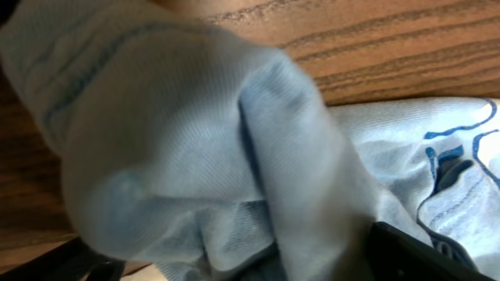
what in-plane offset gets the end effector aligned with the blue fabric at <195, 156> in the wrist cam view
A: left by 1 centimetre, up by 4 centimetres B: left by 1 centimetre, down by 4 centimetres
A
